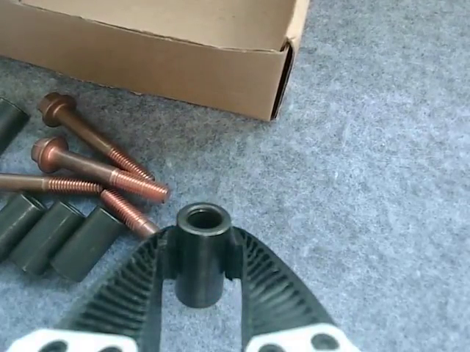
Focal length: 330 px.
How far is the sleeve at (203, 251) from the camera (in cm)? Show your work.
Real span ~ 3.9 cm
Opposite edges: (200, 307), (207, 203)
Apparent span = sqrt((207 - 200)**2 + (307 - 203)**2) = 104 px
Depth = focal length * real span / apparent span = 330 * 3.9 / 104 = 12.4 cm
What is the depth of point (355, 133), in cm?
18.6
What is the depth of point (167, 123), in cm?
18.8
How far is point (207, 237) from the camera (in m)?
0.111
